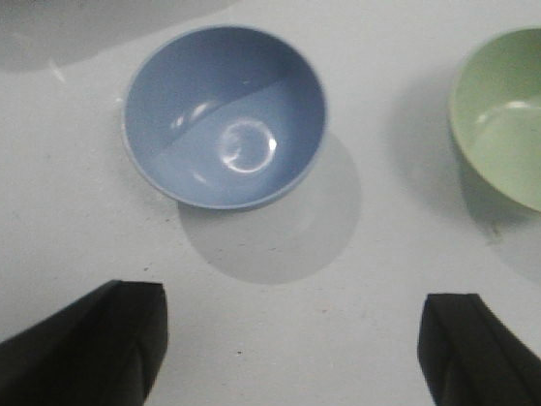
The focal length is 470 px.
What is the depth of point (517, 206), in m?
0.296
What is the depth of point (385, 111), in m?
0.370
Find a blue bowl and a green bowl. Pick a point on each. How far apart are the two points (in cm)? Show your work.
Blue bowl: pixel (225, 115), depth ~ 36.7 cm
Green bowl: pixel (529, 94), depth ~ 35.4 cm
Gap in the image plane ~ 22.8 cm
Depth gap = 36.7 - 35.4 = 1.3 cm
Straight-line distance = sqrt(gap in the image plane**2 + depth gap**2) = sqrt(22.8**2 + 1.3**2) = 22.8 cm
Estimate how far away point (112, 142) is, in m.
0.367
